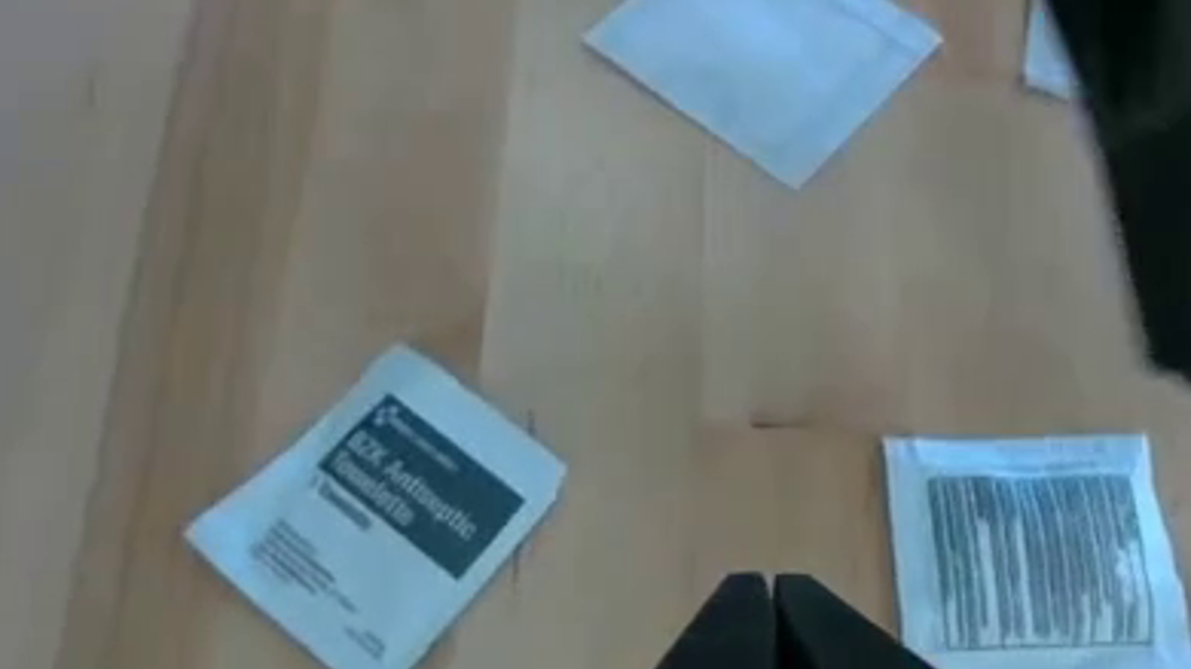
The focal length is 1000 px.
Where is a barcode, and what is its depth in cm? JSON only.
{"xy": [1039, 554], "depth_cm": 19.4}
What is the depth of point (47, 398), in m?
0.198
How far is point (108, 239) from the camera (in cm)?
21.2
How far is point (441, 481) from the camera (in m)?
0.193
